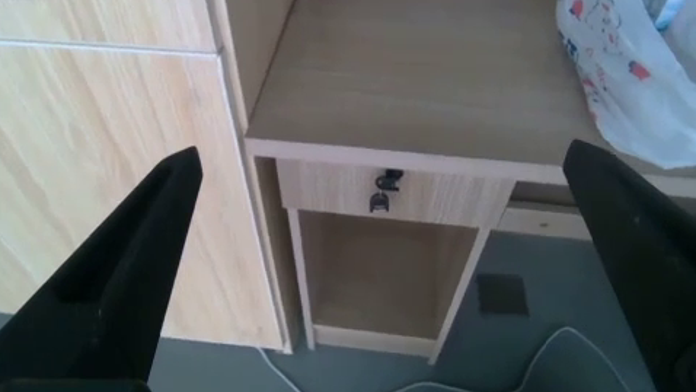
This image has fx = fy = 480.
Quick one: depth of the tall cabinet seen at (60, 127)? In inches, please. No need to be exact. 23 inches.
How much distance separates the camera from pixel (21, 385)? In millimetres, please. 64 millimetres.
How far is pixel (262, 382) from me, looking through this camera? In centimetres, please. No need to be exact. 110 centimetres.
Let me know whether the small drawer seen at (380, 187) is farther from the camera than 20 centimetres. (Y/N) Y.
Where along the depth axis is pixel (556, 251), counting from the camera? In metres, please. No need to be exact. 1.26 metres.
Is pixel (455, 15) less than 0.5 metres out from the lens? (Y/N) N.
